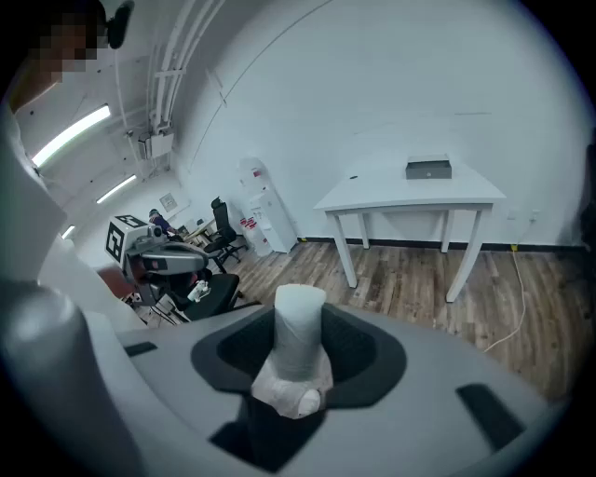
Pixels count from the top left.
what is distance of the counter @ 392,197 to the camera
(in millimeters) About 487 millimeters from the camera.
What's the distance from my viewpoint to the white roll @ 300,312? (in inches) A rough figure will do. The white roll @ 300,312 sits about 4 inches away.
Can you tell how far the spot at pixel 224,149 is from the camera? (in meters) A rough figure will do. That's 1.47 meters.
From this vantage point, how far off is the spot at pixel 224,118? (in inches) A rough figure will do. Approximately 47 inches.
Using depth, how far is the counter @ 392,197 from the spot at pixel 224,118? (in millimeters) Approximately 1795 millimeters.
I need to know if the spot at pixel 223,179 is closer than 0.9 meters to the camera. No.
